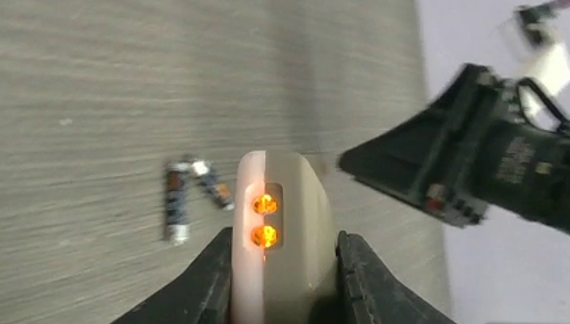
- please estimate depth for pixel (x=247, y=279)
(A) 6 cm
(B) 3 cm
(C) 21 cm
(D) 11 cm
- D
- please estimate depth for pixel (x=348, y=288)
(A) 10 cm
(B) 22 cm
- A
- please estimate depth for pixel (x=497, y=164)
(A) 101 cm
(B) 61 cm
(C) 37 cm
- C
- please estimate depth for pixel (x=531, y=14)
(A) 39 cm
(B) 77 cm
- A
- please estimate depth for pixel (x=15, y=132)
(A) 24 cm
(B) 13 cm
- A
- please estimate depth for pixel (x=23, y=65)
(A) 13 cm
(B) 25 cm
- B
